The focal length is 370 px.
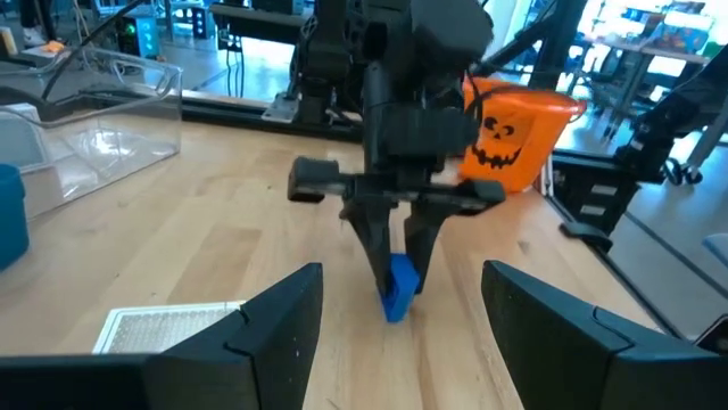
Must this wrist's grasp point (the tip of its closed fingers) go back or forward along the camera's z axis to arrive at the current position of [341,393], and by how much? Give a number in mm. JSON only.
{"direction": "forward", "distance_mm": 119}

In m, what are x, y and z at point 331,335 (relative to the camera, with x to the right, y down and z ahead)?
(-0.026, 0.092, 0.268)

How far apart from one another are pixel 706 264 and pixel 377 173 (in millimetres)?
2621

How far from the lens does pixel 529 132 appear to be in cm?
46.2

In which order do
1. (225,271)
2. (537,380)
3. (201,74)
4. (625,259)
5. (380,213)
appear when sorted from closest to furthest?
(537,380) < (380,213) < (225,271) < (625,259) < (201,74)

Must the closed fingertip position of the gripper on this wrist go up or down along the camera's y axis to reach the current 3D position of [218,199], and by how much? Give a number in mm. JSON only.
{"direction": "up", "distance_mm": 29}

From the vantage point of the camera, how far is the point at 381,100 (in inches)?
11.21

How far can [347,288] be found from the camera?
0.313 meters

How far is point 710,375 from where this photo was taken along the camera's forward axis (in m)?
0.042

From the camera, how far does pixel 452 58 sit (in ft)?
0.776

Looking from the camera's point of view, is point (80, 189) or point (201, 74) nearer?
point (80, 189)

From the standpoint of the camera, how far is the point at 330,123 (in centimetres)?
63.0

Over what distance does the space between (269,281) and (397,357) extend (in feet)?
0.399

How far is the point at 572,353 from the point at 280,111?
635 mm

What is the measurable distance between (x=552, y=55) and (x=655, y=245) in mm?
2203

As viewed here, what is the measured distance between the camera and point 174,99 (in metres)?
0.456

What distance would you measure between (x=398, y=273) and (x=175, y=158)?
36.1cm

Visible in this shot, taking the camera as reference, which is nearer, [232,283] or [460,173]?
[232,283]

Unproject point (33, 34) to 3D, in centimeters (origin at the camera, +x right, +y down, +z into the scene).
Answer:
(-316.5, -165.2, 346.9)

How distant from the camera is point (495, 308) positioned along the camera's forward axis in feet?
0.316

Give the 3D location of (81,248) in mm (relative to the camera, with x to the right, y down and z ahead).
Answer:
(-241, 34, 307)

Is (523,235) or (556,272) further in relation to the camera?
(523,235)

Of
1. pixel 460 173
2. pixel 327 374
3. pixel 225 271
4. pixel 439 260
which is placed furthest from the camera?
pixel 460 173

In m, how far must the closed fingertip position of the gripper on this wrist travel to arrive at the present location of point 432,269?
0.254

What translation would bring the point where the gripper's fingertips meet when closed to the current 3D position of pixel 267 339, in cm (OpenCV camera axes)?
(-2.7, 0.4, -4.6)

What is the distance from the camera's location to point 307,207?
419 mm

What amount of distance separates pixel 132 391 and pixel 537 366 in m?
0.074
